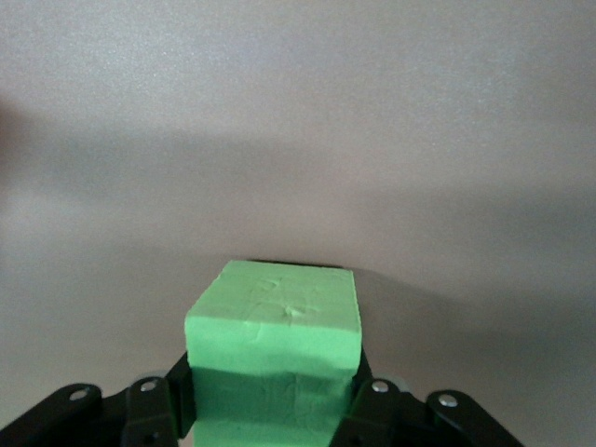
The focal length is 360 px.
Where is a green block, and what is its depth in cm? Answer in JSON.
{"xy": [274, 332], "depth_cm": 11.7}
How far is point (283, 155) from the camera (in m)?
0.170
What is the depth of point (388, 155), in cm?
16.5
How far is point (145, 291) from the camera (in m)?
0.197
